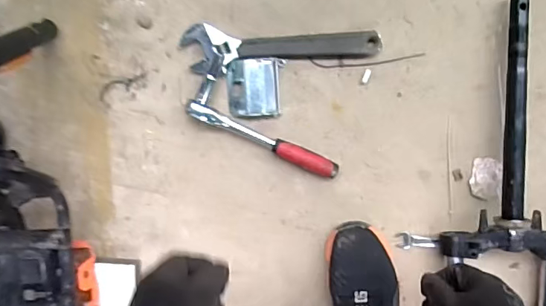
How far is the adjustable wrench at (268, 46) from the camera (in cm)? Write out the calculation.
Edge pixels: (180, 46), (382, 46)
Real span parallel to the image plane ≈ 30.0 cm
Span in the image = 382 − 180 = 202 px
Focal length ≈ 450 px
Distance = focal length × real span / span in the image = 450 × 30.0 / 202 = 66.8 cm
